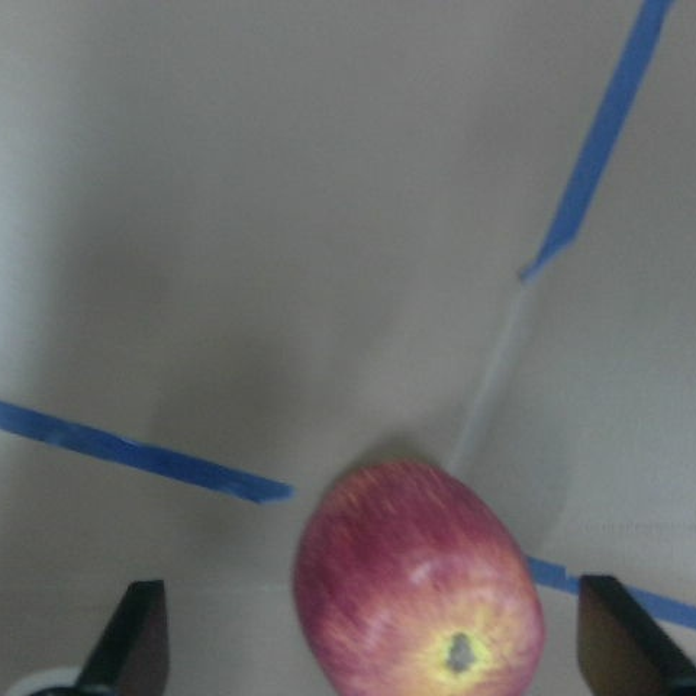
To be in line with the apple at (418, 579), the fingertips should slide 1.7 cm right.
The camera is separated from the apple at (418, 579) by 19.3 cm.
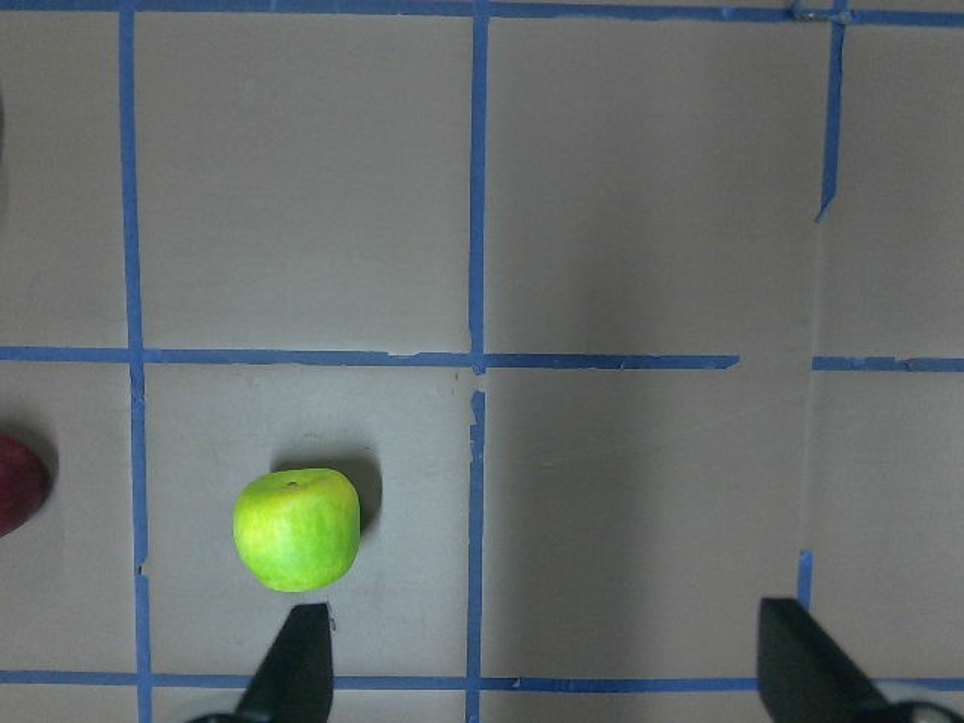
To be in line with the lime-green apple at (297, 530), the fingertips should slide 13.2 cm left.
The camera is separated from the lime-green apple at (297, 530) by 43.4 cm.
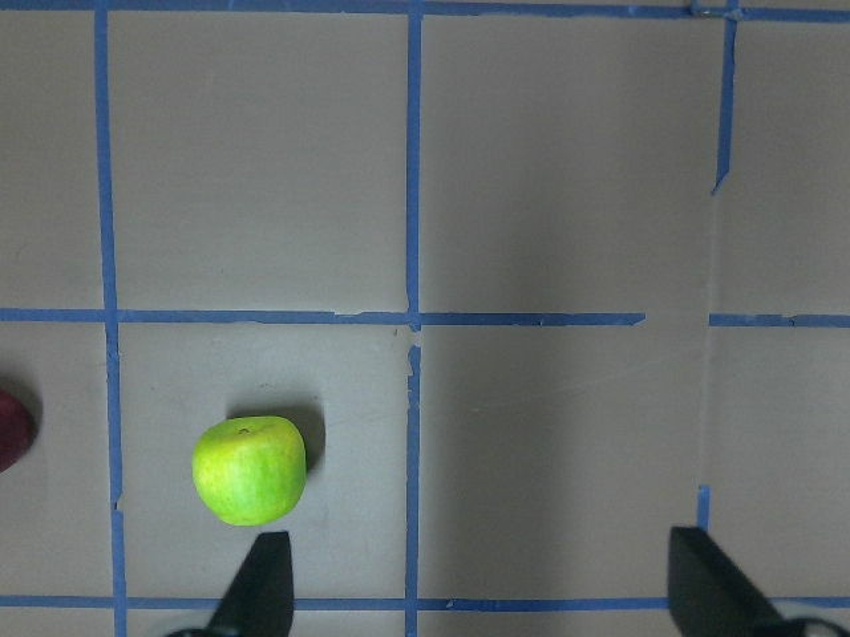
To be in line with the green apple at (250, 469), the fingertips should slide 14.0 cm left.
The camera is separated from the green apple at (250, 469) by 43.2 cm.
